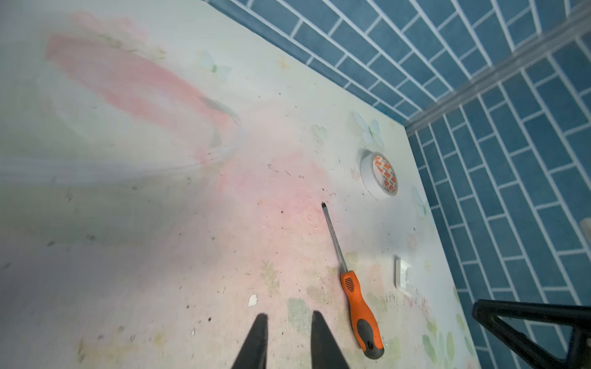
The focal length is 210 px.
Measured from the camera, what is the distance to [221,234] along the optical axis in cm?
22.3

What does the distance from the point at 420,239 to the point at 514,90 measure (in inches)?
16.42

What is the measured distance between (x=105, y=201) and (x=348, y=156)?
1.224ft

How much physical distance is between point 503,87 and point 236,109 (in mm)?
676

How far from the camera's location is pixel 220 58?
0.302m

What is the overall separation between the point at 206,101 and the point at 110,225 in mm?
171

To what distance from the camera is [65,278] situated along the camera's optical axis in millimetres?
149

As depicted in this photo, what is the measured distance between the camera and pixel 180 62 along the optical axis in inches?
10.25

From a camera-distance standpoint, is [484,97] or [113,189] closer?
[113,189]

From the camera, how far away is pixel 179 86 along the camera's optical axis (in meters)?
0.249

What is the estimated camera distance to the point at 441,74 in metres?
0.528

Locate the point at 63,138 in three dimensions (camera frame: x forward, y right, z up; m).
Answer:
(0.173, -0.187, 0.050)

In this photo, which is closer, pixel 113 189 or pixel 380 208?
pixel 113 189

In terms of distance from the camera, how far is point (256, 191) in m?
0.265

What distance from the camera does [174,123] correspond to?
0.232 metres

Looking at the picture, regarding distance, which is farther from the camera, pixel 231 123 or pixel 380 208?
pixel 380 208

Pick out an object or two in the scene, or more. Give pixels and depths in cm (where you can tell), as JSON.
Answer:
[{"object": "loose white battery cover", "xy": [403, 276], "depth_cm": 39.0}, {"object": "tape roll", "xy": [380, 174]}]

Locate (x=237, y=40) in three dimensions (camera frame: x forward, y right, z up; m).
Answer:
(0.334, -0.081, 0.243)
